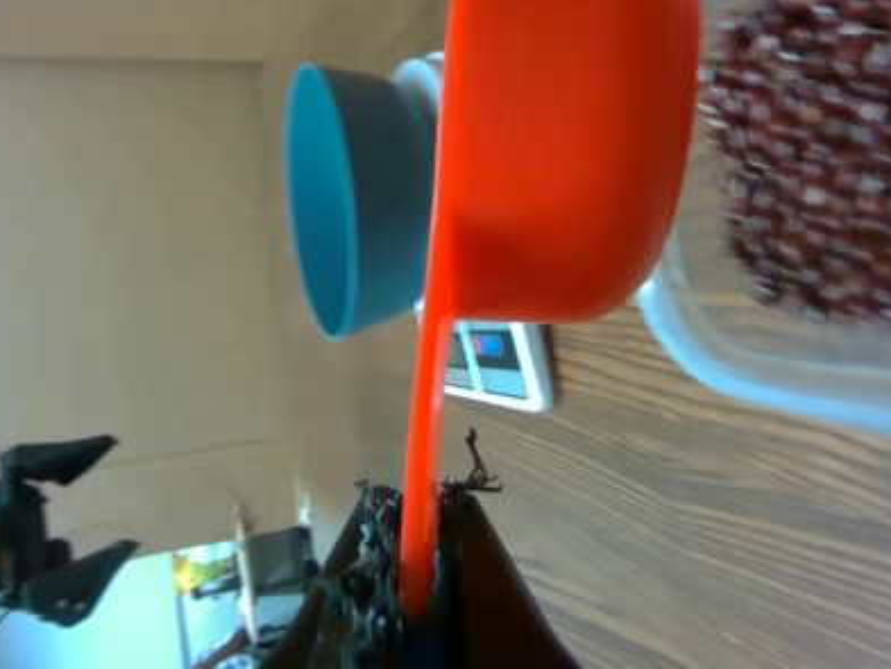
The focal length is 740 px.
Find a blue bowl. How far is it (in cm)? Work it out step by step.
Location: (357, 134)
Opposite edges: (360, 73), (360, 329)
Size in pixels = 329 - 73 = 256 px
Real size ≈ 14.2 cm
Distance = focal length × real size / size in pixels = 740 × 14.2 / 256 = 41.0 cm
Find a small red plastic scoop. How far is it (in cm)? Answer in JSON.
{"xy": [572, 46], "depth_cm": 9.0}
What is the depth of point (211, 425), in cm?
116.5
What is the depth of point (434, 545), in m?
0.075
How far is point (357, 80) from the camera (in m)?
0.409
